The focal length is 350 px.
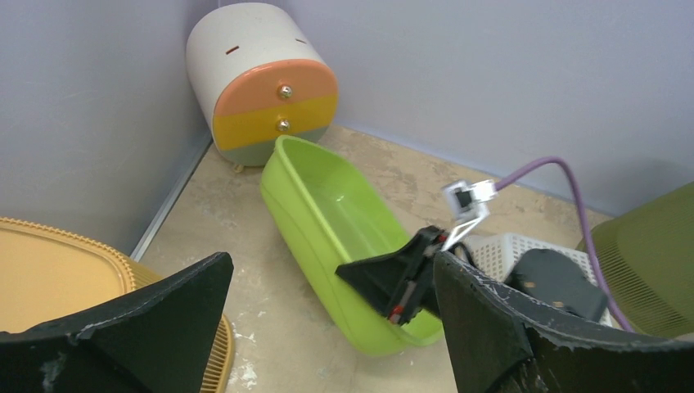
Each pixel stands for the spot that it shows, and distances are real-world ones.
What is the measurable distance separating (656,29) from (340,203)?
58.9 centimetres

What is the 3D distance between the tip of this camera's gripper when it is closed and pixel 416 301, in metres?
0.215

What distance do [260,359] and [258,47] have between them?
0.475 m

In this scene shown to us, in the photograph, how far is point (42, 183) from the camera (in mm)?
398

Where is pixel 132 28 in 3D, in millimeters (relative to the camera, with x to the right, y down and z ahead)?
(-291, -229, 463)

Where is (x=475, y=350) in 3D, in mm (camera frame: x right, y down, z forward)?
(36, 43, 101)

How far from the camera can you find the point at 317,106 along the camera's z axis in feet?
2.047

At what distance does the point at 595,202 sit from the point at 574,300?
0.792 meters

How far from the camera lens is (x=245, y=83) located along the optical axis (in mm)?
513

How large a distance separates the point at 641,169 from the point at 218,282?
3.157 ft

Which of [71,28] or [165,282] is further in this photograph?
[71,28]

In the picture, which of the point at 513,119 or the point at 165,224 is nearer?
the point at 165,224

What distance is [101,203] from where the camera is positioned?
50.5 cm

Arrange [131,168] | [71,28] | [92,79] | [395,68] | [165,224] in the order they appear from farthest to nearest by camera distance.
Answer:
[395,68], [165,224], [131,168], [92,79], [71,28]

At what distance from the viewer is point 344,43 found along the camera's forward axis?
69.2 centimetres

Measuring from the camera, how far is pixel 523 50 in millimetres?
632

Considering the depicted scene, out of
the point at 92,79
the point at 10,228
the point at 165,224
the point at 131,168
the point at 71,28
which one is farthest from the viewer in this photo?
the point at 165,224

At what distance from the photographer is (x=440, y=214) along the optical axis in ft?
2.478

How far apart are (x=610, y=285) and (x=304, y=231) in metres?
0.659

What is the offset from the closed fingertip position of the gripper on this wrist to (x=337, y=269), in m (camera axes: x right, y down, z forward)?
(-0.009, 0.055, 0.253)

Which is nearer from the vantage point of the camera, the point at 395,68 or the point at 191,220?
the point at 191,220

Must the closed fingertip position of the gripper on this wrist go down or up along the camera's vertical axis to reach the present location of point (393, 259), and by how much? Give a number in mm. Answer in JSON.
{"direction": "down", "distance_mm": 38}

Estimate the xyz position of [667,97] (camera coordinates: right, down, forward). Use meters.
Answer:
(0.585, -0.191, 0.646)

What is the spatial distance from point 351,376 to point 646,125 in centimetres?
74.3

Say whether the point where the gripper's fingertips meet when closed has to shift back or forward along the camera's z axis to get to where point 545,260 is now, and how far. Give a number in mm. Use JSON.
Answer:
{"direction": "forward", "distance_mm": 123}

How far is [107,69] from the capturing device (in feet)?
1.455

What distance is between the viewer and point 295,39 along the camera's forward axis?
0.571 metres
